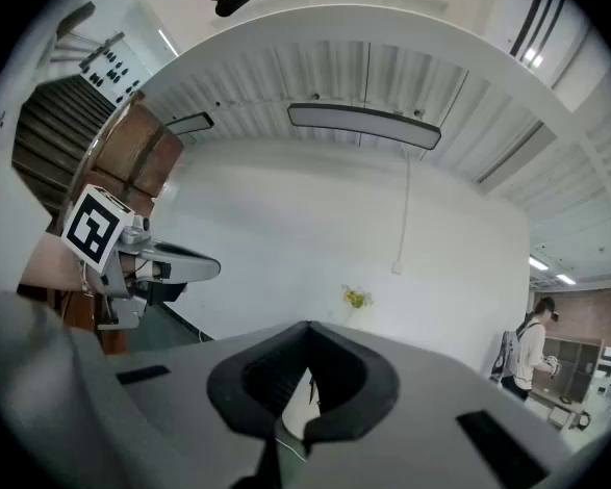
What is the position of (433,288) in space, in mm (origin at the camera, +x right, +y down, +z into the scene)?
(1146, 397, 1140)

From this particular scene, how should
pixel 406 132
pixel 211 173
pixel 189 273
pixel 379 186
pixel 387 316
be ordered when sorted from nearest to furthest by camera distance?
1. pixel 189 273
2. pixel 406 132
3. pixel 387 316
4. pixel 379 186
5. pixel 211 173

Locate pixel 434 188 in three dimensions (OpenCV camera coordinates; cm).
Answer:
(136.6, -60.2, 133.2)

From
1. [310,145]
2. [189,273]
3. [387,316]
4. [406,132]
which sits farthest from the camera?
[310,145]

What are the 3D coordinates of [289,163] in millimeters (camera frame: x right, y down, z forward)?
(-186, -937, 1714)

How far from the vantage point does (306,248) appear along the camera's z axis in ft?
4.75

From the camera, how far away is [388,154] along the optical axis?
59.90 inches

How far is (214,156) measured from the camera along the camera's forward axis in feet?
6.67

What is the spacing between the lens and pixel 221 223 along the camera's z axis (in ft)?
5.59

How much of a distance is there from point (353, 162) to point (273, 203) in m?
0.98

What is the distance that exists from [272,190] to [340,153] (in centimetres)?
88.9

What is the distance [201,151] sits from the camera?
216.4 cm

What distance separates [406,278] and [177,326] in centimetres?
251.8

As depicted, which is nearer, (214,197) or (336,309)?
(336,309)

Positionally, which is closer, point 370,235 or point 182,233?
point 370,235

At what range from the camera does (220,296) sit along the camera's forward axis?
1.50 m

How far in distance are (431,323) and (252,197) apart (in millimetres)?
2201

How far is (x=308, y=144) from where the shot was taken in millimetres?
1744

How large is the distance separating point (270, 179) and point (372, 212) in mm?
1167

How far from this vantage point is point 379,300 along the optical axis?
1220 mm

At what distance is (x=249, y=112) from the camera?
5.104 ft

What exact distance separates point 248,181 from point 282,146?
0.63 m
